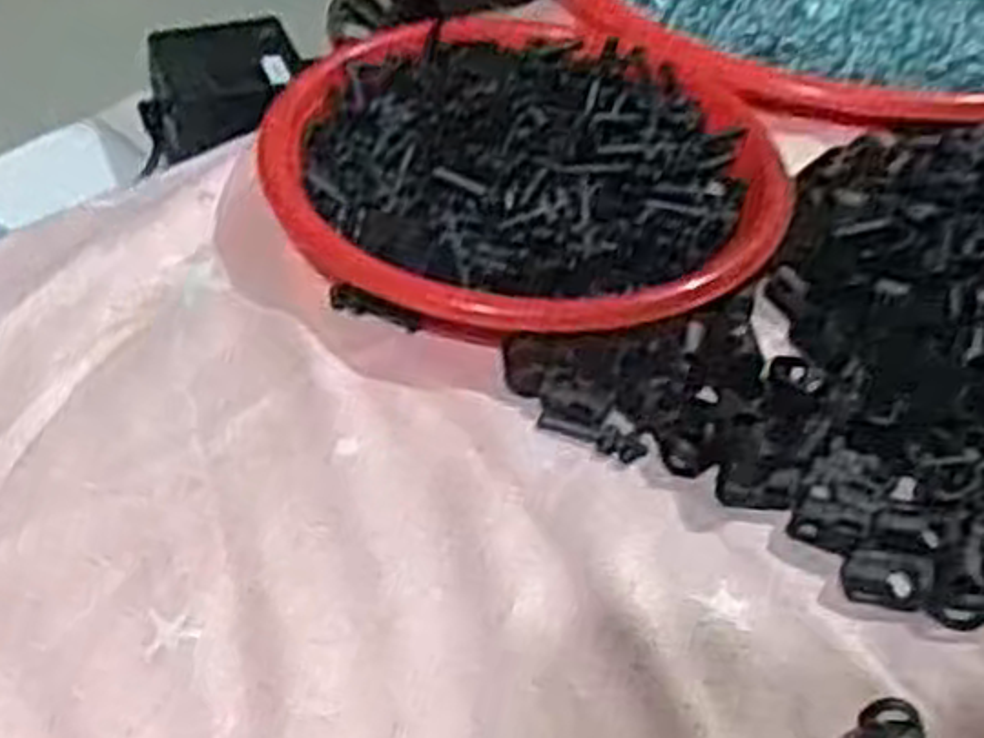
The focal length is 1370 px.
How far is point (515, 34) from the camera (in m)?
0.423
